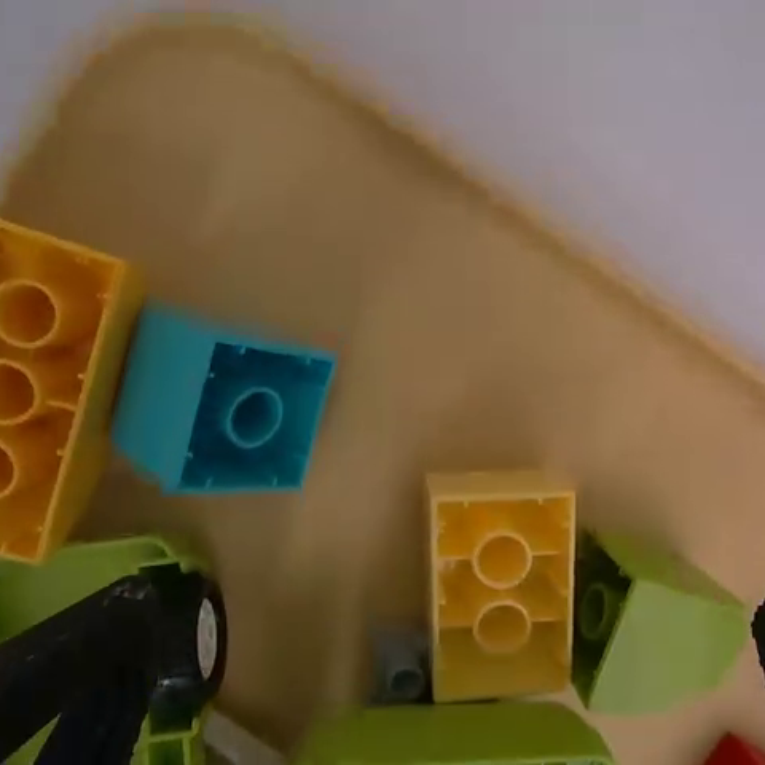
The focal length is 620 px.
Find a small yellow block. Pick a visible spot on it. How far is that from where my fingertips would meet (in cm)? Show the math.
Where the fingertips would meet: pixel (456, 614), depth ≈ 9.5 cm
Small yellow block: pixel (504, 534), depth ≈ 13.8 cm
Forward = object depth − fingertip depth = 13.8 − 9.5 = 4.3 cm
Right of the fingertips ≈ 1.1 cm
Down from the fingertips ≈ -0.2 cm
Distance = √(forward² + right² + down²) = √(4.3² + 1.1² + (-0.2)²) = 4.4 cm
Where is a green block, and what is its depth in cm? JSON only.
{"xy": [673, 636], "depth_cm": 13.7}
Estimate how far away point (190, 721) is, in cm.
13.2
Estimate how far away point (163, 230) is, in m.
0.142
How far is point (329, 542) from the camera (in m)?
0.157
